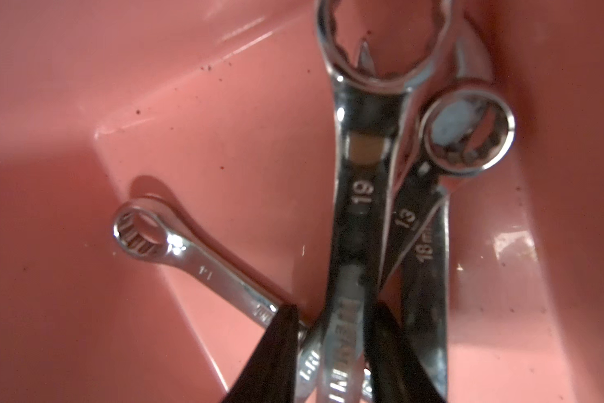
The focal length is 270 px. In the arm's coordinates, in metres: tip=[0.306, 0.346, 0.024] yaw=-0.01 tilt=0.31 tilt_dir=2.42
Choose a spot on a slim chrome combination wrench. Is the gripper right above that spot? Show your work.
Slim chrome combination wrench: at (373, 110)
Where the gripper would land: (335, 318)
Offset right in the image ≈ 0.011 m
Offset up in the image ≈ 0.068 m
Image right, in the arm's axes = (cos(yaw), sin(yaw)) = (cos(-0.01), sin(-0.01)) = (1.000, -0.010)
Image up, in the arm's axes = (-sin(yaw), cos(yaw)) = (0.010, 1.000)
Move = offset right * image right + offset up * image up = 0.011 * (1.000, -0.010) + 0.068 * (0.010, 1.000) = (0.012, 0.068) m
Target = tip + move = (0.306, 0.346) + (0.012, 0.068) = (0.318, 0.414) m
Length of the move = sqrt(0.012^2 + 0.068^2) = 0.069 m
Lined up (within 0.02 m)? 0.069 >= 0.02, so no
